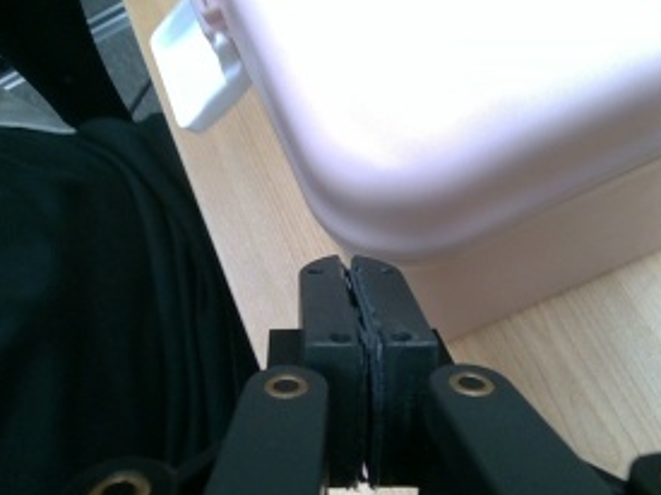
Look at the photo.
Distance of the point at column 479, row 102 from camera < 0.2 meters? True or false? True.
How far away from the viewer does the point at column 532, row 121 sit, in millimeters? 95
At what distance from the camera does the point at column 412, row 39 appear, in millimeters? 105
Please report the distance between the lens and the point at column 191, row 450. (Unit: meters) 0.260
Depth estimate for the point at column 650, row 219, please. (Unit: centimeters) 17.3
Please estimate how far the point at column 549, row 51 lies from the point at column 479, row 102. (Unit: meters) 0.016
